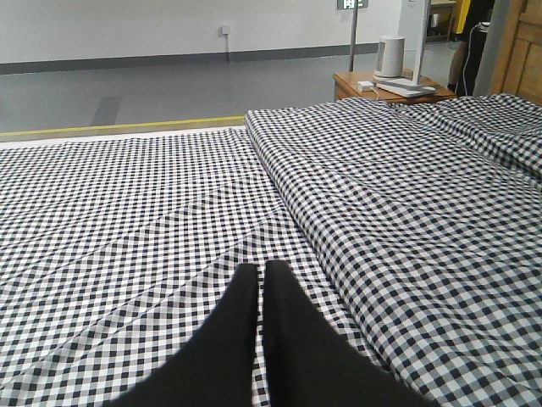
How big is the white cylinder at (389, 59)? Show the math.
Actual span ≈ 18.4 cm
Endpoints: (387, 77), (393, 36)
Span in pixels = √((393 - 387)² + (77 - 36)²) = 41 px
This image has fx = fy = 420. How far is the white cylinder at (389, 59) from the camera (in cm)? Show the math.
Depth = focal length × actual span / span in pixels = 420 × 18.4 / 41 = 188.5 cm
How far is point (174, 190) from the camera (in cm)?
108.5
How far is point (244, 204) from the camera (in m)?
1.011
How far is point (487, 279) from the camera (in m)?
0.626
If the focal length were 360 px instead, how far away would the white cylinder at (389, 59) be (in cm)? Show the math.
Depth = focal length × actual span / span in pixels = 360 × 18.4 / 41 = 161.6 cm
